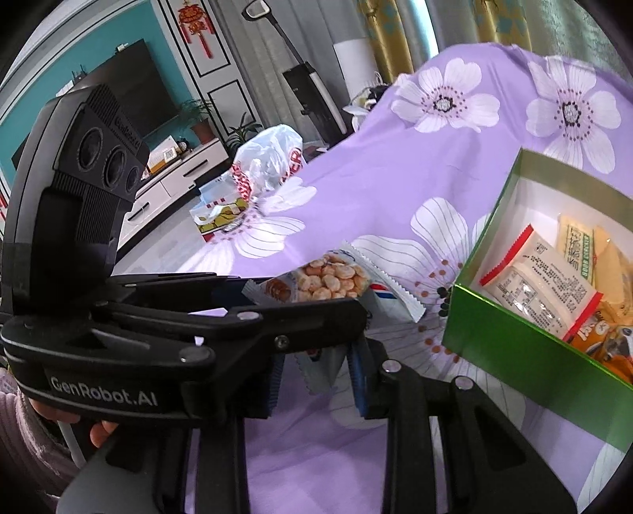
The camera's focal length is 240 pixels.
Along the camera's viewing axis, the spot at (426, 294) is 17.5 cm out.
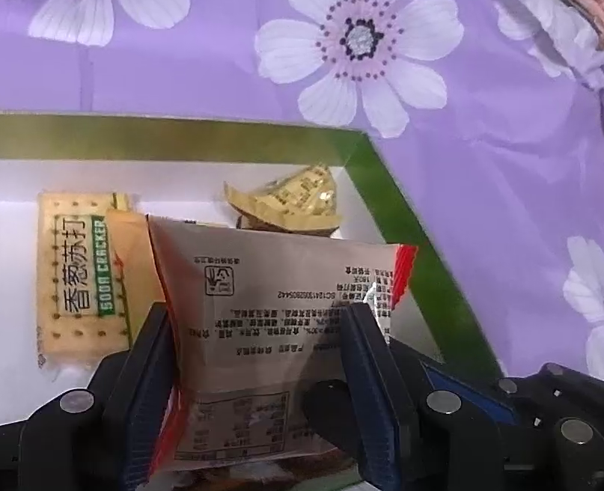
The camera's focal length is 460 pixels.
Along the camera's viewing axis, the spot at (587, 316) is 38.6 cm out.
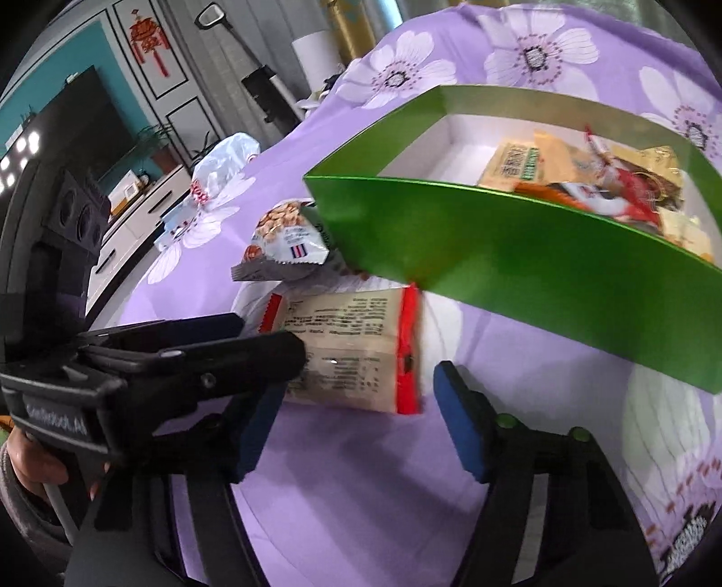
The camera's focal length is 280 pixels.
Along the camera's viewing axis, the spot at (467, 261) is 11.4 cm out.
